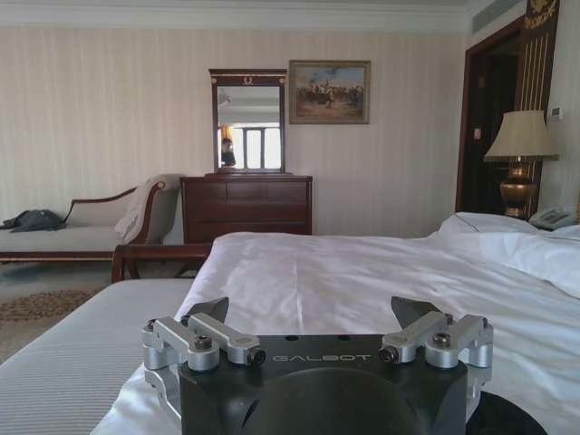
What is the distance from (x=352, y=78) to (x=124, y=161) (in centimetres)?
239.0

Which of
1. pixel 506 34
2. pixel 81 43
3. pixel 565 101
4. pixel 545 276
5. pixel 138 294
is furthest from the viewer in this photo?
pixel 81 43

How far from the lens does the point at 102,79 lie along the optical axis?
11.140 ft

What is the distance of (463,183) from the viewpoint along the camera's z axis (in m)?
3.564

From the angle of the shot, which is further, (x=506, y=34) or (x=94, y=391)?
(x=506, y=34)

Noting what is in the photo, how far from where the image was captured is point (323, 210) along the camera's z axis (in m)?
3.689

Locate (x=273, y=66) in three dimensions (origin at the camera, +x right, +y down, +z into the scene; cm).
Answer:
(-18.1, -151.6, 345.8)

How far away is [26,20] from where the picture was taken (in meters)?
3.292

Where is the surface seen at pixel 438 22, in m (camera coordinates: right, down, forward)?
(1.432, -1.963, 3.466)

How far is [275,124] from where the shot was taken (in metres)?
3.499

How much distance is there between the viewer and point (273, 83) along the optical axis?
11.241 feet

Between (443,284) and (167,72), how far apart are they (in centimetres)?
333.8

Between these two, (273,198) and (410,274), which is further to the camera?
(273,198)

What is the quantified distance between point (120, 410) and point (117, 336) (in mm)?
651

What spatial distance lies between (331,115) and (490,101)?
1521mm

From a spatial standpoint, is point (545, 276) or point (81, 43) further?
point (81, 43)

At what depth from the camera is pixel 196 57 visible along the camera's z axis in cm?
340.9

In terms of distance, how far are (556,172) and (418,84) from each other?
65.05 inches

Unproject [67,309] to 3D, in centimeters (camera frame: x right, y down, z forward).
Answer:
(-152.9, 59.3, 241.4)

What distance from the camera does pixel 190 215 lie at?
314.0 cm

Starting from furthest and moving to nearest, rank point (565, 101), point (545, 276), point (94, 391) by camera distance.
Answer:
point (565, 101), point (545, 276), point (94, 391)

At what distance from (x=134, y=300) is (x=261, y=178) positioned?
1.929 meters

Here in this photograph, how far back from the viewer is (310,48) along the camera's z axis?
11.319 feet
